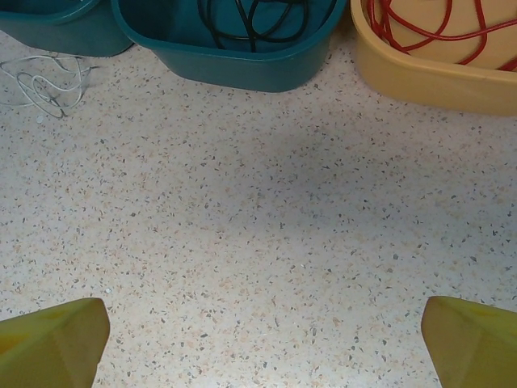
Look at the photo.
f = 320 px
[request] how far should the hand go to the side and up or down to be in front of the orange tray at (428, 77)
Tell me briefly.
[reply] Adjust 9.8 cm right and 5.4 cm up.
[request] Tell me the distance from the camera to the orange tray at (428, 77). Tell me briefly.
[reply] The orange tray at (428, 77) sits about 18.6 cm away.
